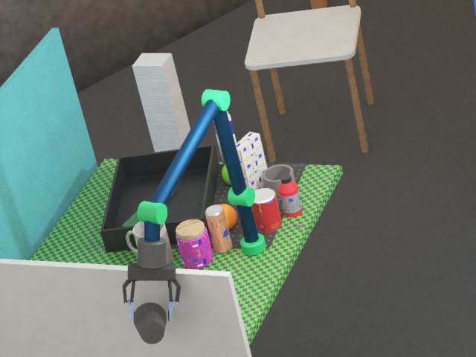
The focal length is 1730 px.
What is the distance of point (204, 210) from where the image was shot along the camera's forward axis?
4922mm

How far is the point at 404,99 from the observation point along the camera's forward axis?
7255mm

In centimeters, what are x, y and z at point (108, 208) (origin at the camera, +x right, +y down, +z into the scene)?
(-37.7, 8.7, 503.2)

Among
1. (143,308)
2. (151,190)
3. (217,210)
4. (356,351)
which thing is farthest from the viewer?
(356,351)

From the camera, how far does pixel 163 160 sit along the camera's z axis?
5.255 m

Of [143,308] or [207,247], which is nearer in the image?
[143,308]

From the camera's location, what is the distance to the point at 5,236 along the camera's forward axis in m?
4.974

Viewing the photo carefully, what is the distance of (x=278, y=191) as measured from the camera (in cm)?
491.7

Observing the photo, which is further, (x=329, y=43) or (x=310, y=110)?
(x=310, y=110)

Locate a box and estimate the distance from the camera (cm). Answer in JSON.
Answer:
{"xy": [252, 160], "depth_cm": 503.2}

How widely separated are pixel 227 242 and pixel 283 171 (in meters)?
0.368

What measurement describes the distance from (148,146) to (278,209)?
8.276 feet

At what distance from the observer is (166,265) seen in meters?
4.378

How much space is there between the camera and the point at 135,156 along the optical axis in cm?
525.5

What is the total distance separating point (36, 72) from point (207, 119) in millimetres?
801

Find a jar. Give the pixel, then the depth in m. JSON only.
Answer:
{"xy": [194, 244], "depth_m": 4.766}

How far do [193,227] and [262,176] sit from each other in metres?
0.368

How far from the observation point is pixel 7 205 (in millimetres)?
4977

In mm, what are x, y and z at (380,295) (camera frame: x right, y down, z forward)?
(504, 414, 6134)
